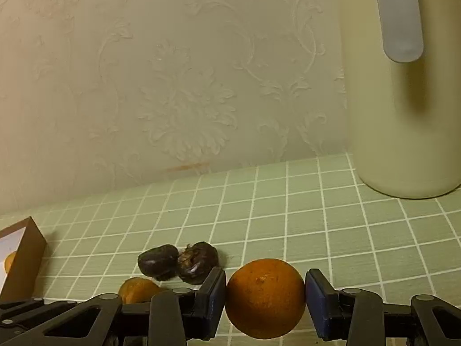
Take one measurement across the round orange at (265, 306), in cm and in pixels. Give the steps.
Physical span ≈ 3.4 cm
Edge pixels: (265, 258), (265, 339)
Span in pixels = 339 − 258 = 81 px
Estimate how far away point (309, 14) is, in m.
0.345
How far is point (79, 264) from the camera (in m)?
0.336
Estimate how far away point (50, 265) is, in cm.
34.5
